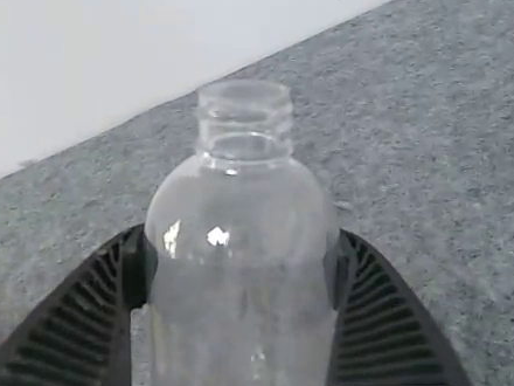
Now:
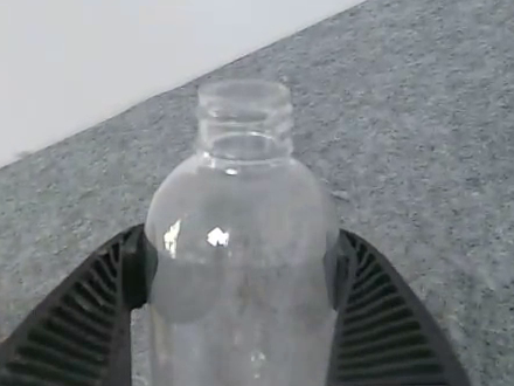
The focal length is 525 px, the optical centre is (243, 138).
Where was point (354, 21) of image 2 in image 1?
[356, 32]
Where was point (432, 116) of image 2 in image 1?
[434, 127]
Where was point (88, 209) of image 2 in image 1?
[91, 219]
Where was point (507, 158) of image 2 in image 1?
[508, 169]
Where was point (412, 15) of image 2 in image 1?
[414, 26]
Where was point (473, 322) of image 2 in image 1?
[475, 333]
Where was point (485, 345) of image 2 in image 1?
[487, 356]
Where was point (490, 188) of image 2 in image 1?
[491, 199]
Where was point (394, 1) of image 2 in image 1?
[395, 12]
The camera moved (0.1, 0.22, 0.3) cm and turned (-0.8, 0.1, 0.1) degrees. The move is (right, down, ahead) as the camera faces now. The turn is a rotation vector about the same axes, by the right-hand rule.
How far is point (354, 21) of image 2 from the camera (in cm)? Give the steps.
Same point in image 1: (356, 32)
Lens distortion: small
Without the rotation = (356, 32) rotated by (0.8, -0.1, -0.1) degrees = (355, 24)
Disparity in y = 24 - 21 = 3 px, too small to triangulate
Depth by eye ≈ 51.3 cm
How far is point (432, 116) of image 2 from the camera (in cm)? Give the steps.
Same point in image 1: (434, 127)
Lens distortion: small
Without the rotation = (434, 127) rotated by (0.8, -0.1, -0.1) degrees = (433, 119)
Disparity in y = 119 - 116 = 3 px, too small to triangulate
Depth by eye ≈ 36.8 cm
